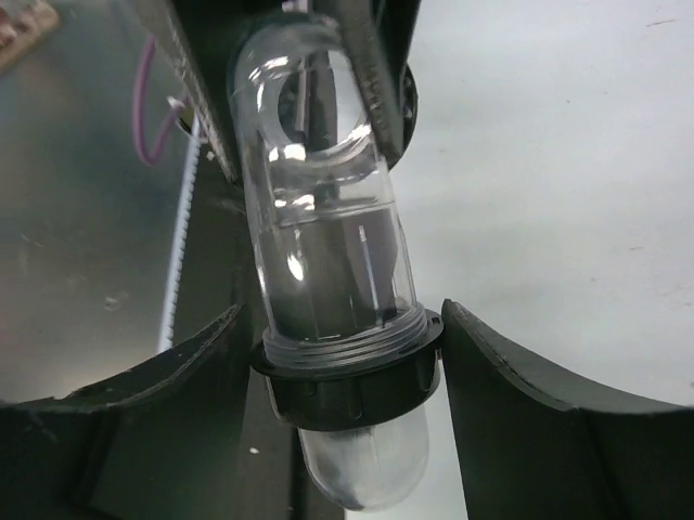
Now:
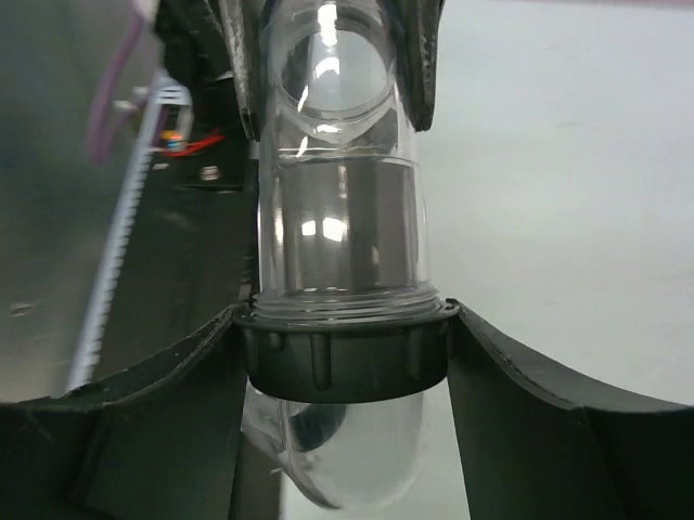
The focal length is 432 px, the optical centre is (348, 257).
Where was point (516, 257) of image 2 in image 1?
[587, 199]
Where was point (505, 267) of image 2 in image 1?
[574, 212]
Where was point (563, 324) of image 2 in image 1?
[648, 271]
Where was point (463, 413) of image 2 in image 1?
on the gripper
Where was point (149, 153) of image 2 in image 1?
[197, 145]
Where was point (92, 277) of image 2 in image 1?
[163, 269]
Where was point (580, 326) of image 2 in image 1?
[672, 272]
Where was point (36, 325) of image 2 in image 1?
[124, 316]
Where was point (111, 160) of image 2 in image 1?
[169, 157]
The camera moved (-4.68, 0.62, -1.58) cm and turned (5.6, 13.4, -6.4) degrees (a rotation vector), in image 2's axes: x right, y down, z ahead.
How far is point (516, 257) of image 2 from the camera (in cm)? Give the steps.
In image 1: (587, 199)
Lens distortion: small
With the camera's turn undone = (587, 199) rotated by (-5.6, -13.4, 6.4) degrees = (470, 264)
Disparity in x = 470 − 516 = -46 px
Pixels from centre = 470 − 348 = 122 px
Depth = (focal length × move right − pixels from centre × move ahead) ÷ disparity = (432 × (-4.68) − 122 × (-1.58)) ÷ (-46) = (-2021.76 − (-192.76)) ÷ (-46) = -1829 ÷ (-46) = 39.8 cm
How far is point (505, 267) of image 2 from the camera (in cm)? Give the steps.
In image 1: (574, 212)
Lens distortion: small
With the camera's turn undone = (574, 212) rotated by (-5.6, -13.4, 6.4) degrees = (458, 274)
Disparity in x = 458 − 505 = -47 px
Pixels from centre = 458 − 348 = 110 px
Depth = (focal length × move right − pixels from centre × move ahead) ÷ disparity = (432 × (-4.68) − 110 × (-1.58)) ÷ (-47) = (-2021.76 − (-173.8)) ÷ (-47) = -1847.96 ÷ (-47) = 39.3 cm
